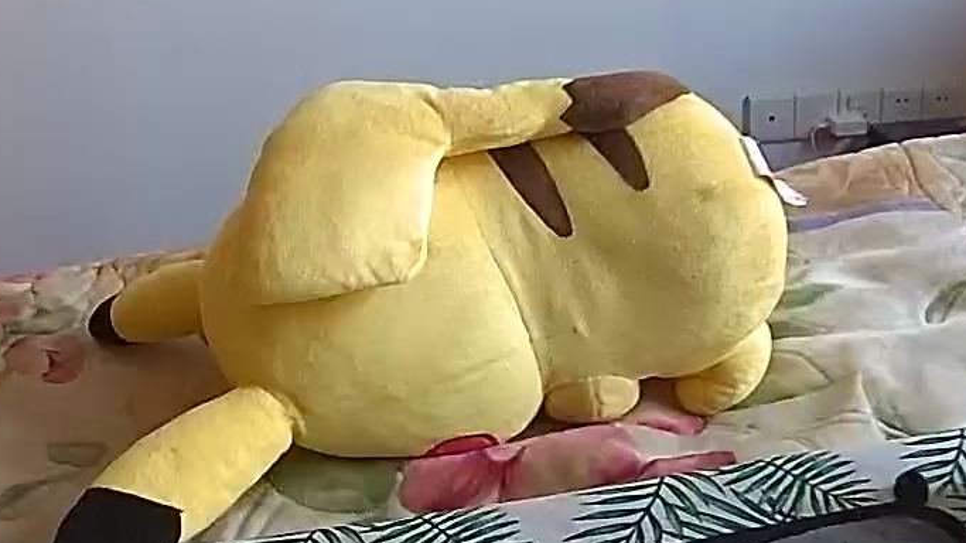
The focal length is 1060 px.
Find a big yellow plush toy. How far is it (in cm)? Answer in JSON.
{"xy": [426, 267], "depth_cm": 62.2}
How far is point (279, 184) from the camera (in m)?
0.597
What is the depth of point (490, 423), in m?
0.656
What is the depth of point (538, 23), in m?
1.592
